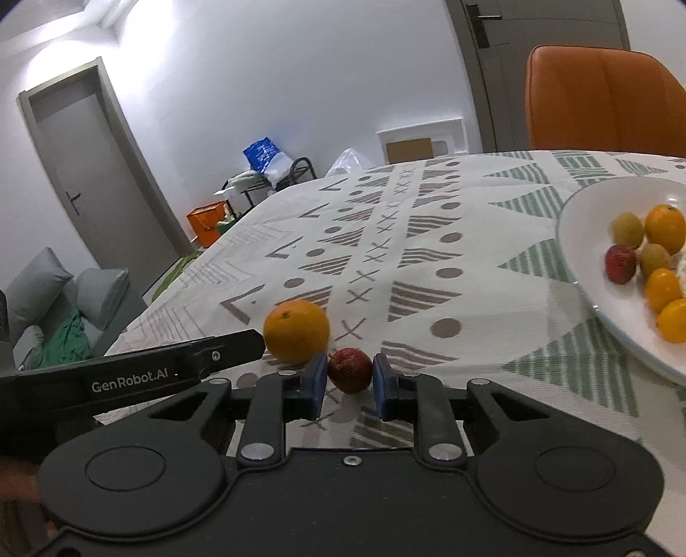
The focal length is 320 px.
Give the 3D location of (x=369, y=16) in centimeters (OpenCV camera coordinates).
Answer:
(8.1, -128.5, 114.4)

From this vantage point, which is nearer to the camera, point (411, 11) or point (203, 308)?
point (203, 308)

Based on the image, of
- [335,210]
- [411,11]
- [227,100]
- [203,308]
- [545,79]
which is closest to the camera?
[203,308]

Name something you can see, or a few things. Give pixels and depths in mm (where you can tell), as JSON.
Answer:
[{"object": "orange chair", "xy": [600, 98]}, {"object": "white bowl", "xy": [574, 257], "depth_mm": 149}, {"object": "patterned tablecloth", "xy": [429, 240], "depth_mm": 259}, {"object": "small dark red fruit", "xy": [349, 369], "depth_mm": 126}]

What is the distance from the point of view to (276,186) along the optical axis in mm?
1807

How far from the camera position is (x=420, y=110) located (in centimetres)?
140.7

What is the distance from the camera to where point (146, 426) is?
56mm

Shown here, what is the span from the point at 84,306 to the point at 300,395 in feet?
6.095

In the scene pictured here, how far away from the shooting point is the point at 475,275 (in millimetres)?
206

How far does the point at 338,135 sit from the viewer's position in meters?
1.647

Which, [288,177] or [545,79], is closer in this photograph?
[545,79]

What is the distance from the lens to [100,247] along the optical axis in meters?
1.854

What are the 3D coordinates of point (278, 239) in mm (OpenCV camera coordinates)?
(-84, -50, 358)

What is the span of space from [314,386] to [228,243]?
36.0 cm

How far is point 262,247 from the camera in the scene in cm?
35.7

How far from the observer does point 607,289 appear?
14.9 centimetres

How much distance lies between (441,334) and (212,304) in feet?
0.697

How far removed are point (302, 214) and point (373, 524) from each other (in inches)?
15.34
